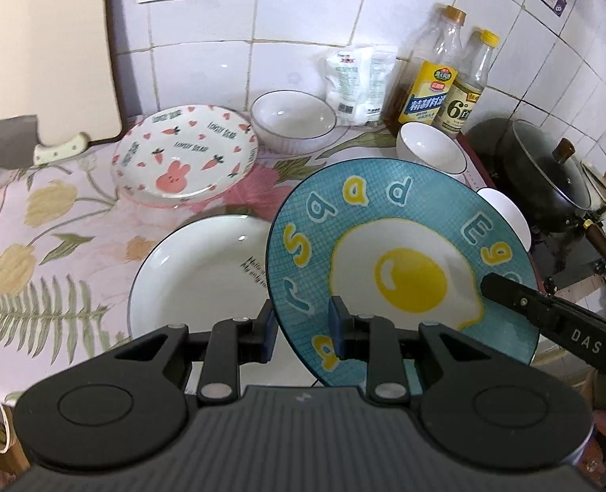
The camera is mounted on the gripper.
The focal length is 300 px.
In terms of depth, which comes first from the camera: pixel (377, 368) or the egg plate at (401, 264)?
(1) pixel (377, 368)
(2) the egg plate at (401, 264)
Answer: 1
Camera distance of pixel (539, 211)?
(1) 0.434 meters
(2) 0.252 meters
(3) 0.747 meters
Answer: 1
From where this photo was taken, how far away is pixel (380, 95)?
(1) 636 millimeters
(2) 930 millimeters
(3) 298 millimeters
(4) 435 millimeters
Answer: 4
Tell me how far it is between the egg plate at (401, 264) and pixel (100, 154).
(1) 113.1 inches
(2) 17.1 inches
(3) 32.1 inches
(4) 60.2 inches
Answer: 2
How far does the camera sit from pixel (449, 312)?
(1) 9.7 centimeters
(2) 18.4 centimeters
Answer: 2
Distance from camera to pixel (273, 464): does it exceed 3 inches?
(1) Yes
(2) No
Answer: 2
